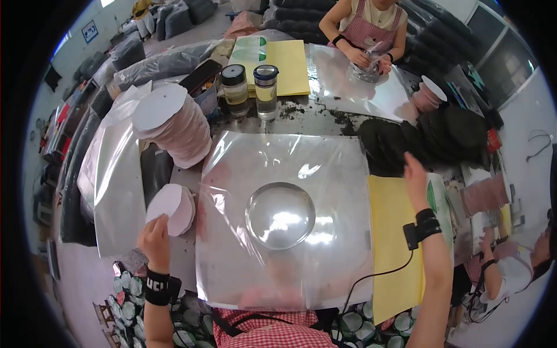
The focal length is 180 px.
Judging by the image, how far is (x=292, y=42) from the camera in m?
0.75

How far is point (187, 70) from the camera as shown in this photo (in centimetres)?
65.1

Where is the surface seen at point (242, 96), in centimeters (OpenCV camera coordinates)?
(-16.2, -27.4, 49.2)

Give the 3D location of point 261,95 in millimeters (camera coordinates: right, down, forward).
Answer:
(-96, -264, 475)

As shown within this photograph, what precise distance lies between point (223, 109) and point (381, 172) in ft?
1.99

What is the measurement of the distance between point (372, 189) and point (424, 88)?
2.017 ft

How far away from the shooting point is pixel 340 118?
24.52 inches

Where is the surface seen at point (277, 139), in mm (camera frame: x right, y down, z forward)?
(-53, -146, 562)

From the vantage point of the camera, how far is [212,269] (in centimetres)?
41.4

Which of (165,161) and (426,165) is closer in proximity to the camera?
(165,161)

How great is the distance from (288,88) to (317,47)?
17.95 inches

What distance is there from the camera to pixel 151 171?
1.526 ft

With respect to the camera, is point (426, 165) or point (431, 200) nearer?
point (431, 200)

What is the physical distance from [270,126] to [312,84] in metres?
0.29

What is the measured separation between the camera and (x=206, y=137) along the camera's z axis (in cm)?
49.1

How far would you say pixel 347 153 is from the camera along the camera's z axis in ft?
1.84

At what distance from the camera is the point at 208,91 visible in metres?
0.47

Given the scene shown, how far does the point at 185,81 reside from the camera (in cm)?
52.4

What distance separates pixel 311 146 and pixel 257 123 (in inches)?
8.03

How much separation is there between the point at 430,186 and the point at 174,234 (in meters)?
0.84
